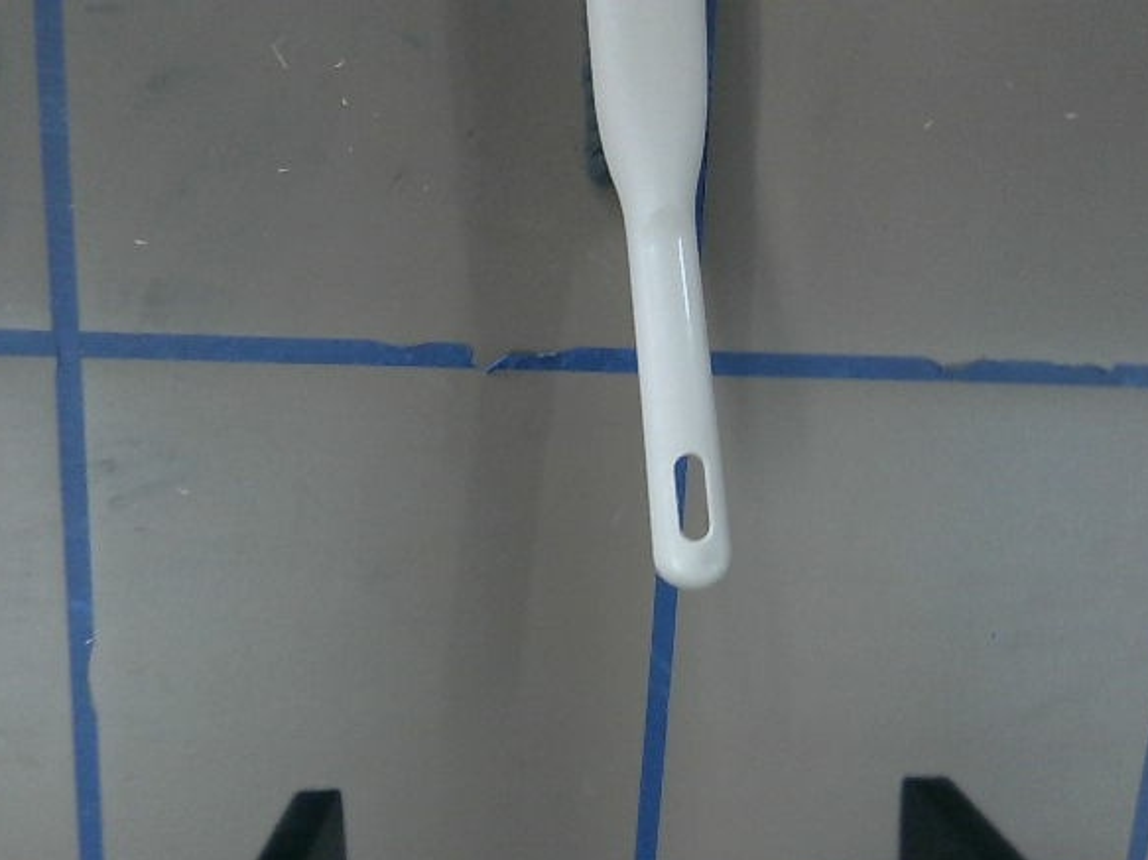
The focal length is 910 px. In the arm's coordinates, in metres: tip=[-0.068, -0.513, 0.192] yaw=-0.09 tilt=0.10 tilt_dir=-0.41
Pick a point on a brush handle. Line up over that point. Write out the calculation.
Brush handle: at (650, 77)
Where the gripper would land: (532, 551)
Error right in the picture ≈ 0.037 m
Error up in the picture ≈ 0.163 m
Picture right, in the arm's axes = (cos(yaw), sin(yaw)) = (cos(-0.09), sin(-0.09)) = (0.996, -0.090)
Picture up, in the arm's axes = (-sin(yaw), cos(yaw)) = (0.090, 0.996)
Move = error right × picture right + error up × picture up = 0.037 × (0.996, -0.090) + 0.163 × (0.090, 0.996) = (0.052, 0.159) m
Goal = tip + move = (-0.068, -0.513) + (0.052, 0.159) = (-0.016, -0.354) m
Distance to move = √(0.052² + 0.159²) = 0.167 m
Lined up before the move (within 0.02 m)? 0.167 ≥ 0.02, so no
